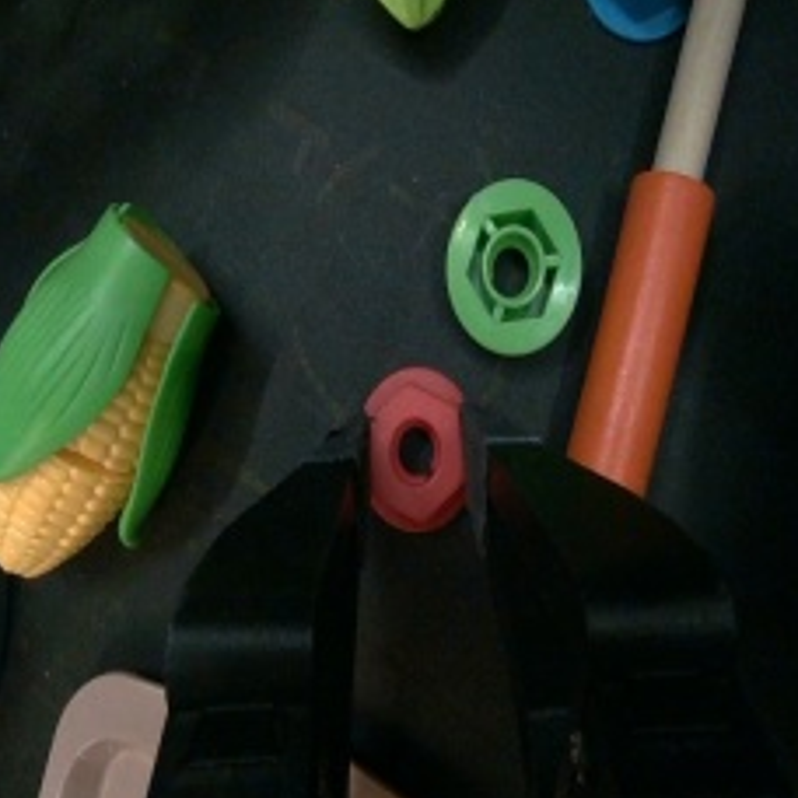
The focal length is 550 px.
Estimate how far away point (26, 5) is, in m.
0.171
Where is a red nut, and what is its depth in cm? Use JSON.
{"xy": [418, 463], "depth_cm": 14.7}
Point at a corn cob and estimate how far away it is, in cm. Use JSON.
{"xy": [36, 519], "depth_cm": 13.0}
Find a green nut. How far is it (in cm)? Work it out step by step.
Location: (512, 253)
Edge pixels: (449, 267), (579, 267)
Span in pixels = 579 - 449 = 130 px
Actual span ≈ 3.1 cm
Depth = focal length · actual span / span in pixels = 550 · 3.1 / 130 = 13.1 cm
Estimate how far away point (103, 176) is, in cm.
16.4
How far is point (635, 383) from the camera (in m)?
0.129
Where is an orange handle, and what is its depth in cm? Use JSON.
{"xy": [617, 432], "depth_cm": 13.0}
